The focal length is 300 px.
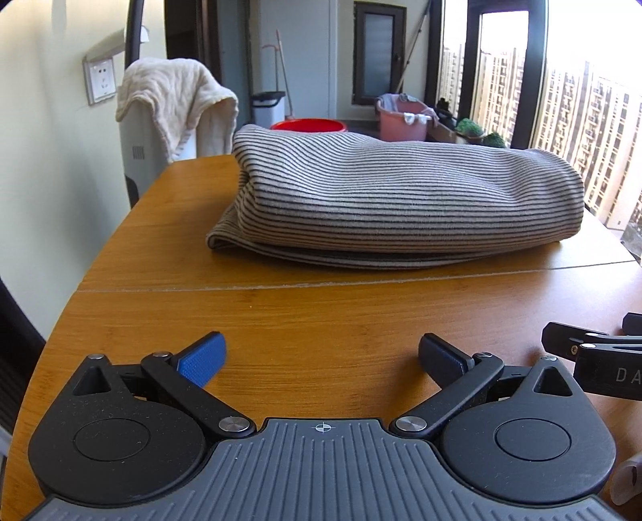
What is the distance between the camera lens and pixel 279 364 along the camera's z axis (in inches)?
5.78

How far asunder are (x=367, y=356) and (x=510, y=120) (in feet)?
5.622

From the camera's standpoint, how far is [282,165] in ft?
0.580

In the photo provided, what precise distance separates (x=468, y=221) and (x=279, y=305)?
135mm

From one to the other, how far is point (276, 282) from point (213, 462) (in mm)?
149

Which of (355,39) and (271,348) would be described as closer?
(271,348)

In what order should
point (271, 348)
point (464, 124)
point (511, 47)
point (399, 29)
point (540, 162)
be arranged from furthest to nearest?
point (399, 29)
point (464, 124)
point (511, 47)
point (540, 162)
point (271, 348)

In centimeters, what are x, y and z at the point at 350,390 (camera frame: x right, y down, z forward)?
(1.4, 6.1, 13.6)

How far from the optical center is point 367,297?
0.601 feet

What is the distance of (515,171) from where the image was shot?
0.209 metres

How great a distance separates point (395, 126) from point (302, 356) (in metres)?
2.026

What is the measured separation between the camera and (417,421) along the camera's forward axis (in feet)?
0.203

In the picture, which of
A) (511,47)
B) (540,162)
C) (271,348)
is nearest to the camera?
(271,348)

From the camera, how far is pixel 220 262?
0.685 ft

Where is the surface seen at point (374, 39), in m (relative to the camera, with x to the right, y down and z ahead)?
(0.432, -1.844, 1.934)

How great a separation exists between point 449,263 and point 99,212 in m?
0.647

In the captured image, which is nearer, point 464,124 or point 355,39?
point 464,124

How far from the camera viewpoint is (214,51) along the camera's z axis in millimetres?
1250

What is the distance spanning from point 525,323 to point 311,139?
19.6 centimetres

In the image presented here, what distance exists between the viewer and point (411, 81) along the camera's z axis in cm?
215.2

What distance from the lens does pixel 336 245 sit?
186mm

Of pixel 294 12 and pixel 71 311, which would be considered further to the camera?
pixel 294 12

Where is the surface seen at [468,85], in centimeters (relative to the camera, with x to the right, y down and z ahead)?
(97.0, -118.2, 155.3)
